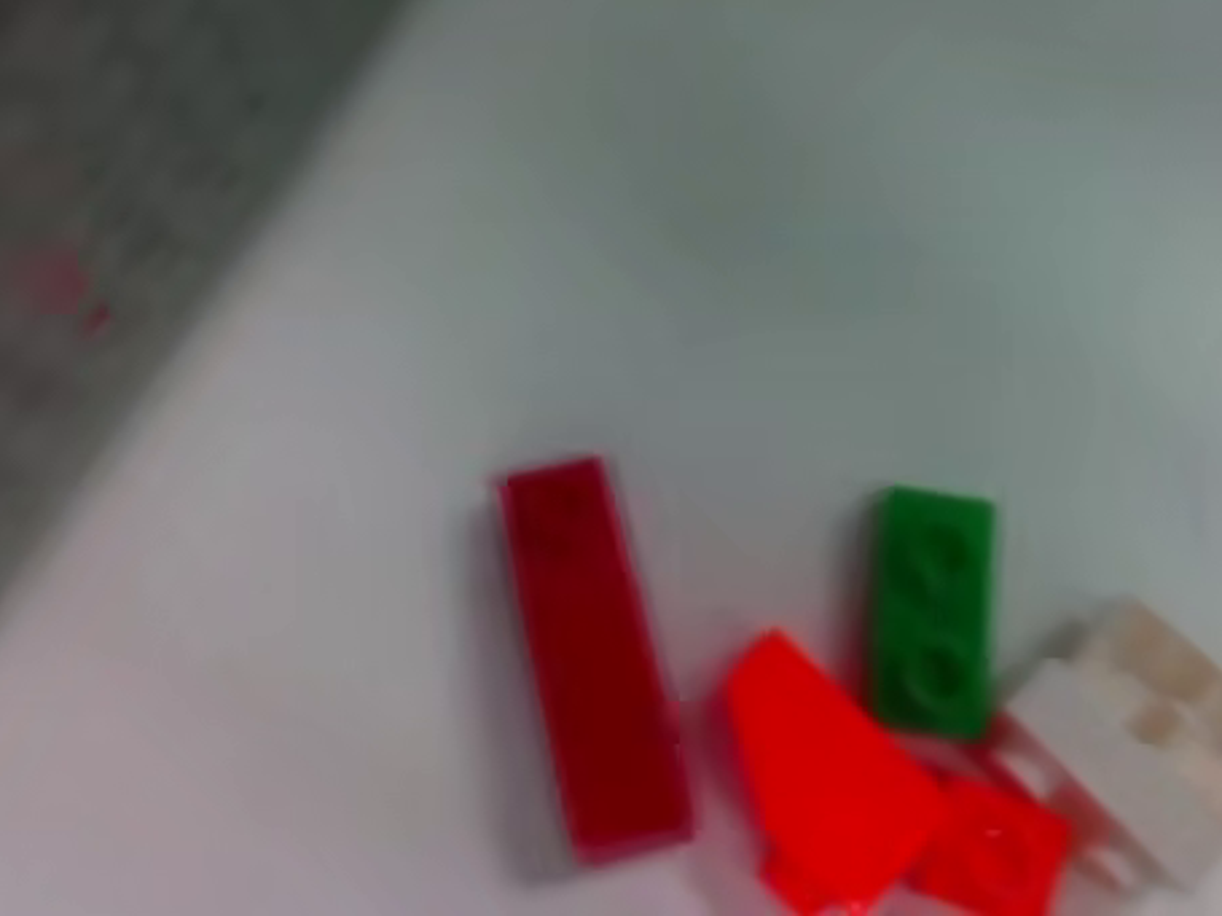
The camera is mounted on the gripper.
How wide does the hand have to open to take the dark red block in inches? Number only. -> 0.6
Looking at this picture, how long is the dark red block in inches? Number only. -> 1.9
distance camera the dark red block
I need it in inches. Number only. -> 7.9
